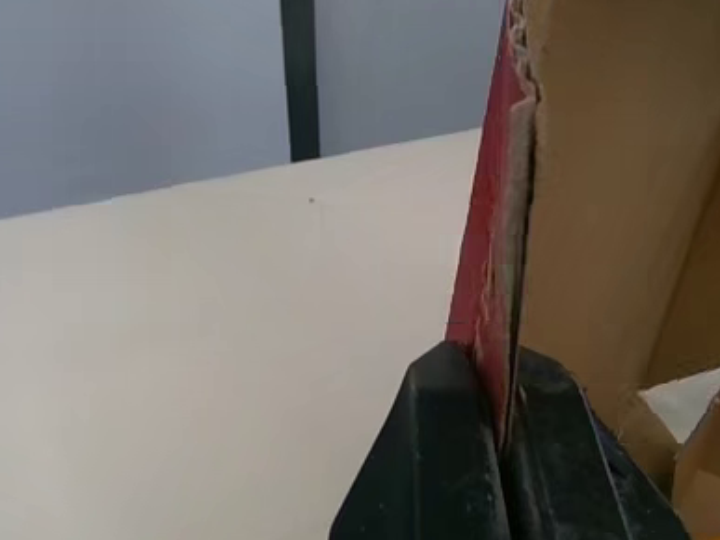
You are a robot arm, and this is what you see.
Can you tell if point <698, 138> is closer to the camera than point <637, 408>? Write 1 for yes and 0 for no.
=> 1
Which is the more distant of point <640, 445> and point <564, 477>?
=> The more distant is point <640, 445>.
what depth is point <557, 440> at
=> Looks like 6.8 cm.
